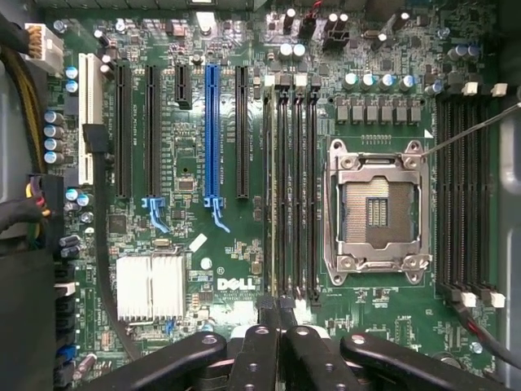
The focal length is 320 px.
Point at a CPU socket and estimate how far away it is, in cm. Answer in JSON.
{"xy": [375, 213], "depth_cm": 22.6}
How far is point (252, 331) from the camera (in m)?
0.11
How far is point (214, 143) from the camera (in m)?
0.21
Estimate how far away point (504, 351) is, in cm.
18.7
